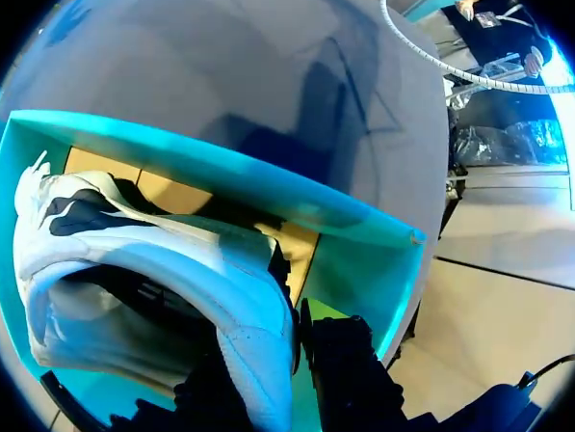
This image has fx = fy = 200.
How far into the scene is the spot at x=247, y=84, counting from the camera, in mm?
Around 207 mm.
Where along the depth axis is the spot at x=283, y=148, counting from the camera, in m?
I'd say 0.220 m.
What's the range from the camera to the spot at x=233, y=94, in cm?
Looks like 20.3 cm.
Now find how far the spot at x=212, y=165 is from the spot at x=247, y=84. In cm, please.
It's about 19.3 cm.
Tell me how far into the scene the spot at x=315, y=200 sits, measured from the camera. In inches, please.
The depth is 3.3 in.
